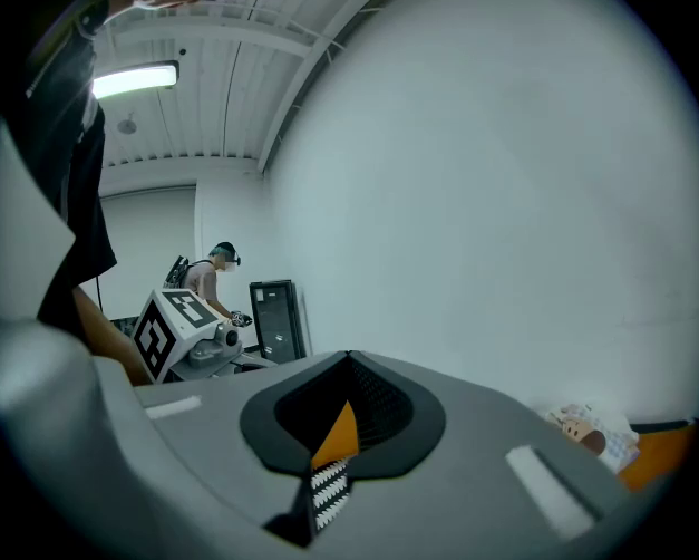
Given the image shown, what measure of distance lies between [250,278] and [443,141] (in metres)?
2.45

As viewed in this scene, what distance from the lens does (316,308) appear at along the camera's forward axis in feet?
4.29

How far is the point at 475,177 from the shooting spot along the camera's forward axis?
0.36 m

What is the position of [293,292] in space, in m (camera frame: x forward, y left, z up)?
(1.546, 0.526, -0.122)

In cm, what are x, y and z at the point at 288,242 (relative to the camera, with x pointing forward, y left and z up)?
(169.8, 64.8, 39.2)

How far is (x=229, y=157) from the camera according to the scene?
6.204 ft

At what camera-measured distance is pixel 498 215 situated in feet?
1.10

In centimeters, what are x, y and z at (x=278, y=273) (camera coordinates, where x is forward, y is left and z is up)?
(220.9, 97.7, 8.2)

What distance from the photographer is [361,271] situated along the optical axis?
2.697ft

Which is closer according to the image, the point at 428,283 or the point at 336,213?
the point at 428,283

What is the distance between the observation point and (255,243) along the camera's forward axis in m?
2.19

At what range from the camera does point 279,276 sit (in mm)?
2210

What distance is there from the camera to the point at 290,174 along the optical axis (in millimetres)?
1486

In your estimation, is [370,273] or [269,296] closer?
[370,273]

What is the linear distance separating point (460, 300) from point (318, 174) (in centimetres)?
115.2

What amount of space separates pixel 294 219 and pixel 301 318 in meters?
0.94

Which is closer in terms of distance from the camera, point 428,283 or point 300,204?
point 428,283

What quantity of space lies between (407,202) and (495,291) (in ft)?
1.36

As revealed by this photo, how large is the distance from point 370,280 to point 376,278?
40 millimetres

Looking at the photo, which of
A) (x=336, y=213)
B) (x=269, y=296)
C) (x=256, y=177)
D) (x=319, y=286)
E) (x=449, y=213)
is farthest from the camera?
(x=256, y=177)

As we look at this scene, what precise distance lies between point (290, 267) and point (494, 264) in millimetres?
1673

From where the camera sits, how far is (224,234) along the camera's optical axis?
199.8 centimetres

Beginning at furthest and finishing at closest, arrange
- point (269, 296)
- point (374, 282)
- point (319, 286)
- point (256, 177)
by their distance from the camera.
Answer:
point (256, 177) > point (269, 296) > point (319, 286) > point (374, 282)
